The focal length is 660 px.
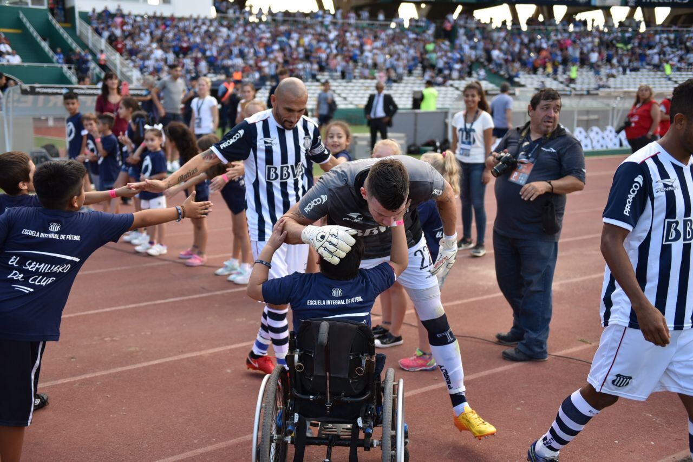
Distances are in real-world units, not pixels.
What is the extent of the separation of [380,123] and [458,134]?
8.24 metres

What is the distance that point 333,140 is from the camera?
6.66 meters

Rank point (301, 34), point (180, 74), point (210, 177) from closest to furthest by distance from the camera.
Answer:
1. point (210, 177)
2. point (180, 74)
3. point (301, 34)

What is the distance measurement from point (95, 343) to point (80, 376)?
2.49 feet

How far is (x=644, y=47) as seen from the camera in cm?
4800

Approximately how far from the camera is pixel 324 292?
3350 millimetres

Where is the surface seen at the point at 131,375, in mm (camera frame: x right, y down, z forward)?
(-1687, 1136, 5180)

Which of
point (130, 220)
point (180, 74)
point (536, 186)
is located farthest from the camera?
point (180, 74)

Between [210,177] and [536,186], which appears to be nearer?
[536,186]

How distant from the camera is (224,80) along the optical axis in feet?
73.7

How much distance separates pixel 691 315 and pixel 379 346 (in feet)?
9.70

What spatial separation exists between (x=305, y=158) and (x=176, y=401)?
6.96 feet

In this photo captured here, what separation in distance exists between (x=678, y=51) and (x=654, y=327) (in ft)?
172

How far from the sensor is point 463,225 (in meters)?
9.40

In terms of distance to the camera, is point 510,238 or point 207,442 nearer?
point 207,442

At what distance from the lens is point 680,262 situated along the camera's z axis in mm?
3207

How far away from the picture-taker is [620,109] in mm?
22828

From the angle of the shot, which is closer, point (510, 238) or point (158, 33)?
point (510, 238)

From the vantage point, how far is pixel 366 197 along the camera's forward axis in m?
3.39

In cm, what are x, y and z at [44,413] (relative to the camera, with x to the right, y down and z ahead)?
(-208, 126, 454)

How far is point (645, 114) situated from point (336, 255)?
11.6 metres

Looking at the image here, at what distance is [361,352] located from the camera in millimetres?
3160

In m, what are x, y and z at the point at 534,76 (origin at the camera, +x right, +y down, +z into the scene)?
(11.88, -9.81, 41.75)
